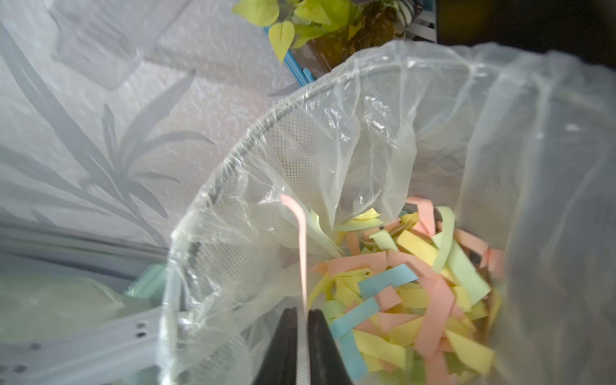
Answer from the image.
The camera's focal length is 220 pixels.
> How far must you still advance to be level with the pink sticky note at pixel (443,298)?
The pink sticky note at pixel (443,298) is 9.8 cm ahead.
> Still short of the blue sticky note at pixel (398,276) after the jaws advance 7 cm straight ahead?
yep
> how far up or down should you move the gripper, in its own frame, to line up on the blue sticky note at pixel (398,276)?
The up/down offset of the blue sticky note at pixel (398,276) from the tool axis, in the end effector's frame, is 10.6 cm down.
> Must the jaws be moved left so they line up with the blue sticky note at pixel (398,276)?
nope
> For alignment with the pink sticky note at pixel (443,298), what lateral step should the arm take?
Close to 15.1 cm to the right.
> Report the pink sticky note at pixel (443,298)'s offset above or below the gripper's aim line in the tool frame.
The gripper's vertical error to the pink sticky note at pixel (443,298), expressed in its own frame, is 10.7 cm down.
